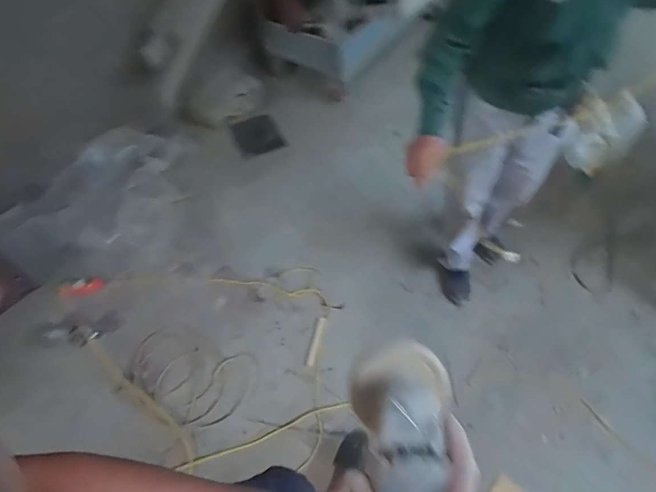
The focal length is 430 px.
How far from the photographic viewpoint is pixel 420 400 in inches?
15.40

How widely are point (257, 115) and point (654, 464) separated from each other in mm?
2329

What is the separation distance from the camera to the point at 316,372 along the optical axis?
1569 mm

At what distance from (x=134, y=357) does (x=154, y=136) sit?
114.9 cm

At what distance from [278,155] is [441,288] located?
1070mm

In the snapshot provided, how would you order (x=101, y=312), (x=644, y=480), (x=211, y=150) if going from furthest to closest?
(x=211, y=150) > (x=101, y=312) > (x=644, y=480)

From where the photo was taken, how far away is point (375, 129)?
7.240 feet

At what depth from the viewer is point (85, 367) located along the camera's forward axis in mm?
1580

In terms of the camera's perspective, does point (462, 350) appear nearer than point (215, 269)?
Yes

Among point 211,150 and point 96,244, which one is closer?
point 96,244

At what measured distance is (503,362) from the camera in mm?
1544

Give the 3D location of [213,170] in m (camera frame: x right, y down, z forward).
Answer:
(-0.556, -0.365, 2.132)

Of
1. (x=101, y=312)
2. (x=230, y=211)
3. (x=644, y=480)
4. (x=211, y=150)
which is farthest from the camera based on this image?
(x=211, y=150)

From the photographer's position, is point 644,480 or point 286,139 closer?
point 644,480

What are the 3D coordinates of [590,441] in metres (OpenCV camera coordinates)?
(0.876, 0.653, 1.369)

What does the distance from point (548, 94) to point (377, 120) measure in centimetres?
118.3

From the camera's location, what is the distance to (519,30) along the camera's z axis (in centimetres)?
98.1

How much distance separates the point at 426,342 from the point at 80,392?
49.56 inches

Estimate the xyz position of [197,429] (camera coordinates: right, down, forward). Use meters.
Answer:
(-0.448, 0.631, 1.459)

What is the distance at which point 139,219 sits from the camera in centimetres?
198.6

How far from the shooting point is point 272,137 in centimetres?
228.2

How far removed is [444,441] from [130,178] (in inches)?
80.84

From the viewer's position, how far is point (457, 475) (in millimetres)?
357
